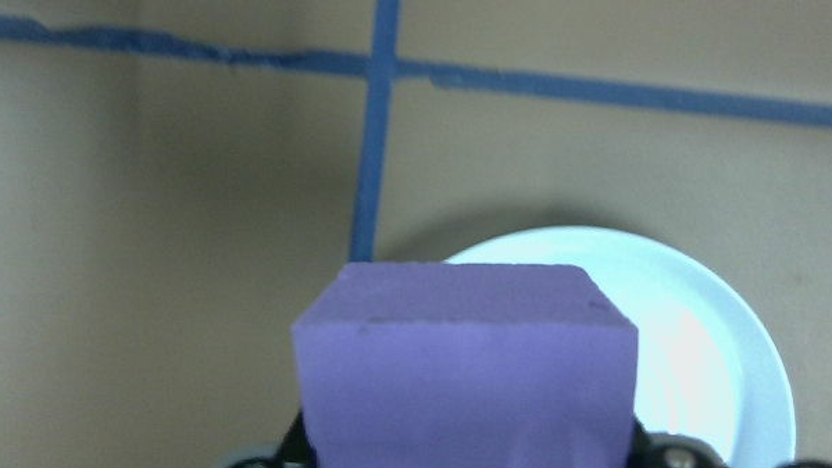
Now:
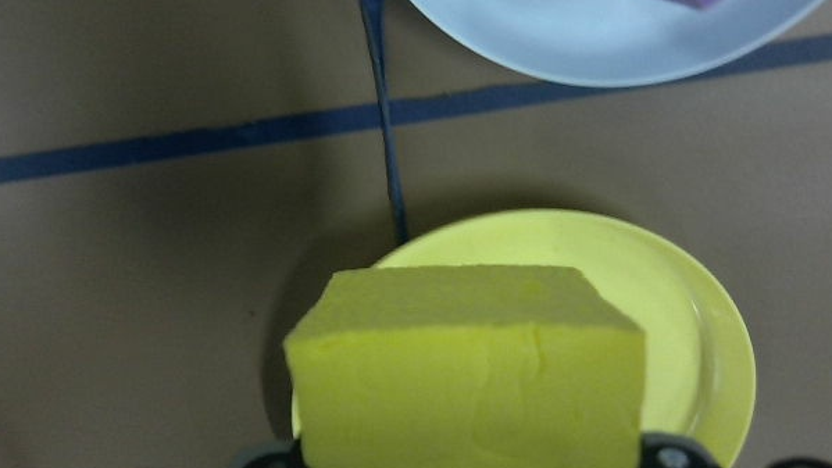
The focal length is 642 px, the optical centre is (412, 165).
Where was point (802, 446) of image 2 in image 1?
out of view
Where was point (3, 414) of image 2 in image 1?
out of view
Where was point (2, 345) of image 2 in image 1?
out of view
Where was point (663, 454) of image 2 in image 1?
on the gripper
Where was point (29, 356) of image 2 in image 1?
out of view
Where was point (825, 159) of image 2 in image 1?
out of view
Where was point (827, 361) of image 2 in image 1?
out of view
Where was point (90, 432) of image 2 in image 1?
out of view
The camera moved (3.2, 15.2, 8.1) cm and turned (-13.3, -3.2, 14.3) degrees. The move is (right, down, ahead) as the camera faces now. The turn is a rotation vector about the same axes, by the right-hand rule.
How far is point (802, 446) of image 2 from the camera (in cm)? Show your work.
Match in image 1: out of view, so can't triangulate
Depth by eye ≈ 29.5 cm
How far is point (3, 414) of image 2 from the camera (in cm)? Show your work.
Match in image 1: out of view, so can't triangulate
Depth by eye ≈ 28.0 cm
